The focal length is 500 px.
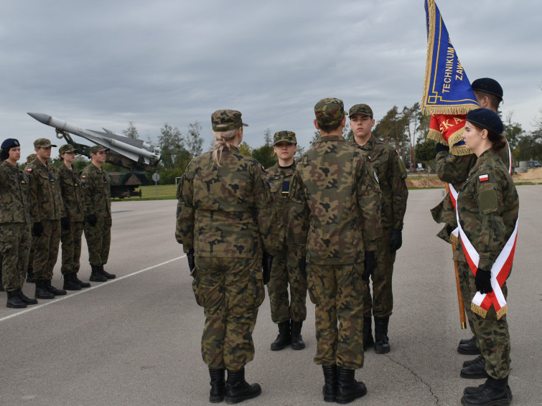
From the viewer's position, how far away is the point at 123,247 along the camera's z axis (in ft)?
38.5

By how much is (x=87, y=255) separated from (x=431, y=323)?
8047mm

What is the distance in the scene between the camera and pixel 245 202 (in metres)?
3.73

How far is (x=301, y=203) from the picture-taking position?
3.68 metres

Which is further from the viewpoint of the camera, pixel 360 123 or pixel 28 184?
pixel 28 184

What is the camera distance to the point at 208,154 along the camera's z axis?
3868mm

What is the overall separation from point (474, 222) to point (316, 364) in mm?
1748

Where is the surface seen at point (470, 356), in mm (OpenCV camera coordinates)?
(1689, 1297, 4202)

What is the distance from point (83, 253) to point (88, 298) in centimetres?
446

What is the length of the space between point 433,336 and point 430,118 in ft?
6.74

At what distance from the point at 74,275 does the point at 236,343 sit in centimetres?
476

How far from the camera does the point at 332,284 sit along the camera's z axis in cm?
359

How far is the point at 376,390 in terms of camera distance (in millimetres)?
3644

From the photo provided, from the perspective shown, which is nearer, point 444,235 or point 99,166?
point 444,235

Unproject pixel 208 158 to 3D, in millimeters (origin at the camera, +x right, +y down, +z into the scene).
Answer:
(-467, -332, 3786)

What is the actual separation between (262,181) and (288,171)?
3.89 ft

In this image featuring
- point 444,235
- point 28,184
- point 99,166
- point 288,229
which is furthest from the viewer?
point 99,166

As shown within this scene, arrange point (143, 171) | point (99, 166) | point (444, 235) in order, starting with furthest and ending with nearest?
point (143, 171), point (99, 166), point (444, 235)

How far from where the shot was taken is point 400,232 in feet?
14.3

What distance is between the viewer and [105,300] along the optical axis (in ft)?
22.2

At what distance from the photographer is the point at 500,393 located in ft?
10.7

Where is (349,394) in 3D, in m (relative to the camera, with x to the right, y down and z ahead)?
(0.54, 1.32, 3.48)

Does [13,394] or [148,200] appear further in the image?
[148,200]
